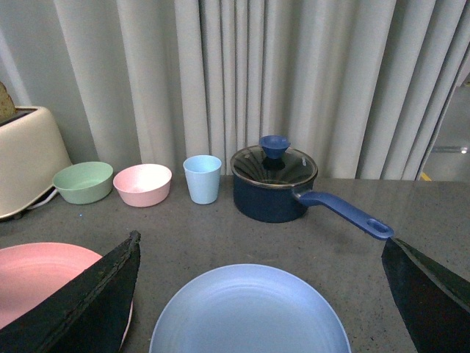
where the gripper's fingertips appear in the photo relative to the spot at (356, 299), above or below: above
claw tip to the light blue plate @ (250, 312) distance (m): 0.322
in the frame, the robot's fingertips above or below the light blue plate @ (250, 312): above
